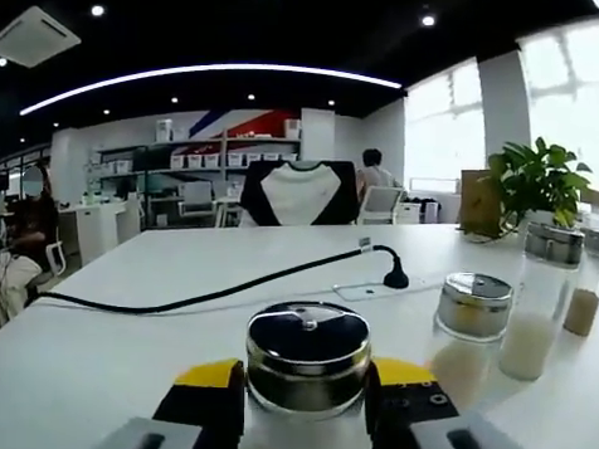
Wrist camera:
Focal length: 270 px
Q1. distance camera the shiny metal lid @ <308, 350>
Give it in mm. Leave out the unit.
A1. 79

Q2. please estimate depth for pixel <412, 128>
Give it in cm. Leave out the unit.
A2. 372

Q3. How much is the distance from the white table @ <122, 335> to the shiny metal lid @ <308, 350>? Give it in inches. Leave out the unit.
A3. 9

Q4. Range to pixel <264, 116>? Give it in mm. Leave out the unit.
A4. 4791

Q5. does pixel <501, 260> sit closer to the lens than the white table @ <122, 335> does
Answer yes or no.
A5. No

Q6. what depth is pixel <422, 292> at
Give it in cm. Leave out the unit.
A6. 33

